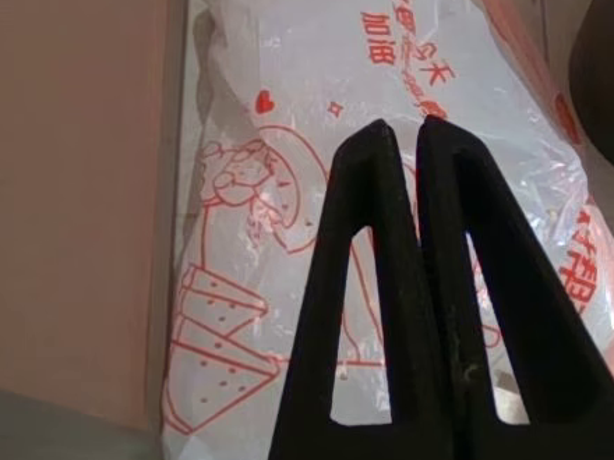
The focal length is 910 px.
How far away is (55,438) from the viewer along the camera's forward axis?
42.2 cm

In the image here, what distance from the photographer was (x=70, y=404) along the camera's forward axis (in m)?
0.448

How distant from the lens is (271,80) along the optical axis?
623mm

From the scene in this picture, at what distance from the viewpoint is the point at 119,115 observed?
55.0 cm

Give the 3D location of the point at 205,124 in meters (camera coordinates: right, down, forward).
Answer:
(-0.077, -0.080, 0.685)

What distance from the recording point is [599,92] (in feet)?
2.228

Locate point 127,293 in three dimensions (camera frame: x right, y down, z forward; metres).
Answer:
(-0.108, 0.037, 0.550)

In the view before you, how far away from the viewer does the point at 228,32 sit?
25.77 inches

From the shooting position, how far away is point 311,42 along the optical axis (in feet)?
2.067

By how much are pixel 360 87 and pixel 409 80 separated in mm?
45

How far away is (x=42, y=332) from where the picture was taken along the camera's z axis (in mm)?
414

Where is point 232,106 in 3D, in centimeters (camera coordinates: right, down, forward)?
(-5.5, -8.9, 65.0)

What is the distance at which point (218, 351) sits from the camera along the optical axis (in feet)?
1.934
